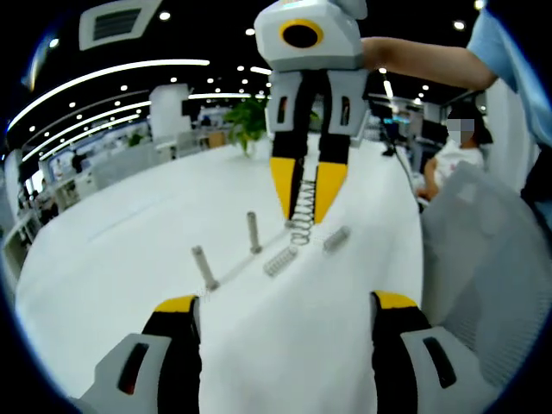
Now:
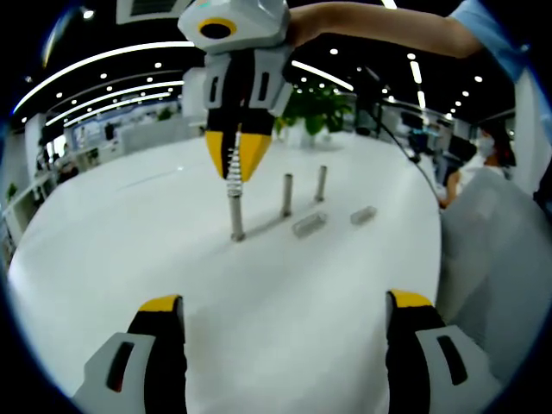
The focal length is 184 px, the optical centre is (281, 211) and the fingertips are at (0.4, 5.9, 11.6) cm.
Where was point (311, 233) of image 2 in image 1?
[283, 270]
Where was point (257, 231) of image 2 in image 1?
[230, 276]
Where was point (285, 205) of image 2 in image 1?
[253, 245]
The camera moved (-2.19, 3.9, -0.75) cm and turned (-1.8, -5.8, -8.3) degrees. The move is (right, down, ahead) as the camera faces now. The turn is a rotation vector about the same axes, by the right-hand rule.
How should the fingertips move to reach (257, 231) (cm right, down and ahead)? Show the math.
Same point in image 1: (230, 276)
Lens distortion: too large to triangulate
Depth by eye: about 22.1 cm
Right of the camera = (x - centre x) * depth / focal length = (257 - 281) * 22.1 / 184 = -2.9 cm
Down from the camera = (y - centre y) * depth / focal length = (231 - 211) * 22.1 / 184 = 2.4 cm
Offset = (right, down, depth) - fingertips = (-2.9, 2.4, 22.1) - (0.4, 5.9, 11.6) = (-3.3, -3.5, 10.5) cm
Between the fingers? no
